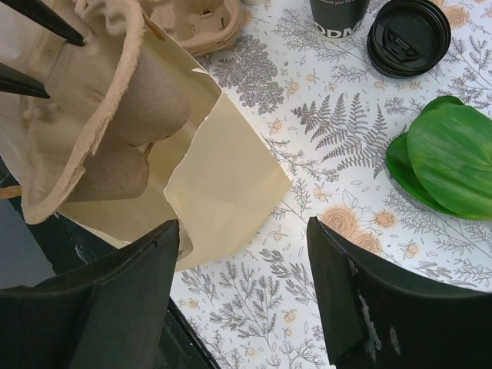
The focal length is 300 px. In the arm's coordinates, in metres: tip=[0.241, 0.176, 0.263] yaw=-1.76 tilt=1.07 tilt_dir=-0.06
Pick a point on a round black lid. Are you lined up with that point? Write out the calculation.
Round black lid: pixel (407, 34)
Going straight down, the gripper lands at: (292, 237)
Error right in the image ≈ 0.150 m
Error up in the image ≈ 0.242 m
Image right, in the arm's axes = (cos(yaw), sin(yaw)) = (cos(-1.76), sin(-1.76)) = (-0.188, -0.982)
Image up, in the arm's axes = (-sin(yaw), cos(yaw)) = (0.982, -0.188)
Move = error right · image right + error up · image up = 0.150 · (-0.188, -0.982) + 0.242 · (0.982, -0.188) = (0.209, -0.193) m
Target = tip + move = (0.241, 0.176) + (0.209, -0.193) = (0.450, -0.017) m
Distance to move = √(0.209² + (-0.193)²) = 0.284 m
Lined up (within 0.02 m)? 0.284 ≥ 0.02, so no
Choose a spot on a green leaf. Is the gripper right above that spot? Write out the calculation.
Green leaf: pixel (454, 154)
Going straight down, the gripper lands at: (292, 237)
Error right in the image ≈ 0.168 m
Error up in the image ≈ 0.078 m
Image right, in the arm's axes = (cos(yaw), sin(yaw)) = (cos(-1.76), sin(-1.76)) = (-0.188, -0.982)
Image up, in the arm's axes = (-sin(yaw), cos(yaw)) = (0.982, -0.188)
Move = error right · image right + error up · image up = 0.168 · (-0.188, -0.982) + 0.078 · (0.982, -0.188) = (0.045, -0.180) m
Target = tip + move = (0.241, 0.176) + (0.045, -0.180) = (0.286, -0.004) m
Distance to move = √(0.045² + (-0.180)²) = 0.186 m
Lined up (within 0.02 m)? 0.186 ≥ 0.02, so no
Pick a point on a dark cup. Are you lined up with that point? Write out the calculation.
Dark cup: pixel (338, 14)
Going straight down, the gripper lands at: (292, 237)
Error right in the image ≈ 0.068 m
Error up in the image ≈ 0.252 m
Image right, in the arm's axes = (cos(yaw), sin(yaw)) = (cos(-1.76), sin(-1.76)) = (-0.188, -0.982)
Image up, in the arm's axes = (-sin(yaw), cos(yaw)) = (0.982, -0.188)
Move = error right · image right + error up · image up = 0.068 · (-0.188, -0.982) + 0.252 · (0.982, -0.188) = (0.235, -0.114) m
Target = tip + move = (0.241, 0.176) + (0.235, -0.114) = (0.476, 0.062) m
Distance to move = √(0.235² + (-0.114)²) = 0.261 m
Lined up (within 0.02 m)? 0.261 ≥ 0.02, so no
